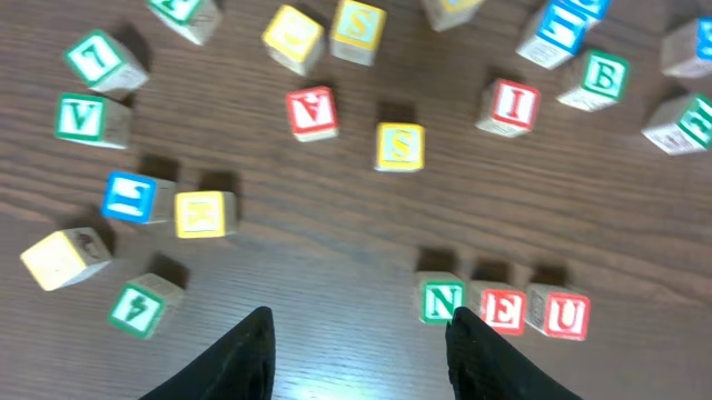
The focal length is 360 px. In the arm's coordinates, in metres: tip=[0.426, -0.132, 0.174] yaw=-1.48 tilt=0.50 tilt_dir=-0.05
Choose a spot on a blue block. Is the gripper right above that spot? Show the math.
Blue block: at (129, 195)
Where the gripper would land: (339, 252)
Gap right in the picture ≈ -0.140 m
Gap up in the picture ≈ 0.041 m
Picture right, in the arm's axes = (cos(yaw), sin(yaw)) = (cos(-1.48), sin(-1.48)) = (0.091, -0.996)
Picture up, in the arm's axes = (-sin(yaw), cos(yaw)) = (0.996, 0.091)
Move = gap right × picture right + gap up × picture up = -0.140 × (0.091, -0.996) + 0.041 × (0.996, 0.091) = (0.028, 0.143) m
Target = tip + move = (0.426, -0.132) + (0.028, 0.143) = (0.454, 0.011) m
Distance to move = √(0.028² + 0.143²) = 0.146 m
Lined up (within 0.02 m)? 0.146 ≥ 0.02, so no
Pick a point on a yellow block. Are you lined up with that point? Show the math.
Yellow block: at (293, 33)
Where the gripper would land: (339, 252)
Gap right in the picture ≈ -0.034 m
Gap up in the picture ≈ 0.151 m
Picture right, in the arm's axes = (cos(yaw), sin(yaw)) = (cos(-1.48), sin(-1.48)) = (0.091, -0.996)
Picture up, in the arm's axes = (-sin(yaw), cos(yaw)) = (0.996, 0.091)
Move = gap right × picture right + gap up × picture up = -0.034 × (0.091, -0.996) + 0.151 × (0.996, 0.091) = (0.147, 0.048) m
Target = tip + move = (0.426, -0.132) + (0.147, 0.048) = (0.573, -0.084) m
Distance to move = √(0.147² + 0.048²) = 0.155 m
Lined up (within 0.02 m)? 0.155 ≥ 0.02, so no
